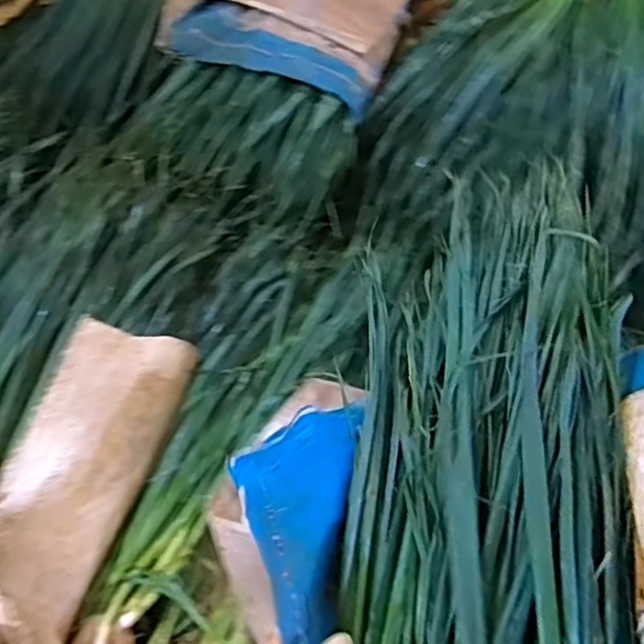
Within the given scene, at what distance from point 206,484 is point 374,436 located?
312mm

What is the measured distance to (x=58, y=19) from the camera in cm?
127.7

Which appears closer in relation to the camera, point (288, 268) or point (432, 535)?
point (432, 535)

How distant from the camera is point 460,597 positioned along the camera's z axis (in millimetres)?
439

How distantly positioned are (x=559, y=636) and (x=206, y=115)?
1012 millimetres

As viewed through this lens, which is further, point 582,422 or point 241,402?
point 241,402

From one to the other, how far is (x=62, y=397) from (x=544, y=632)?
2.052ft

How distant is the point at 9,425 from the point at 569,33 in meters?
1.158

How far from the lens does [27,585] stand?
71.6cm

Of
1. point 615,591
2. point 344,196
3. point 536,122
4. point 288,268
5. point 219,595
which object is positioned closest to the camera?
point 615,591

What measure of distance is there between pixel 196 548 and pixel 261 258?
46.0cm

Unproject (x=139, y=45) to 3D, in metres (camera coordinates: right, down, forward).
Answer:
(-0.399, -0.605, 1.274)

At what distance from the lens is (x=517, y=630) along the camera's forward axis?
1.407 ft

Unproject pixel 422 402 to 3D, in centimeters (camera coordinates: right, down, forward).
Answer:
(9.2, 7.2, 58.3)

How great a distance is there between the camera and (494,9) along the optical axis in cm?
116.1

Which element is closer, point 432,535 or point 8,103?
point 432,535

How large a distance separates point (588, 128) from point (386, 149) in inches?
14.11

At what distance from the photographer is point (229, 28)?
45.17 inches

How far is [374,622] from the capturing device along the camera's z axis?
504mm

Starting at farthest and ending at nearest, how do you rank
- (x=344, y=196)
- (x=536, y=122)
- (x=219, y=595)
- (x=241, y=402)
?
(x=344, y=196), (x=536, y=122), (x=241, y=402), (x=219, y=595)

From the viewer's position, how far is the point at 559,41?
1130 mm

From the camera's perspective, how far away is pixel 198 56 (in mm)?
1157

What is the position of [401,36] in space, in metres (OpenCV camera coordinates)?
(0.159, -0.582, 1.210)
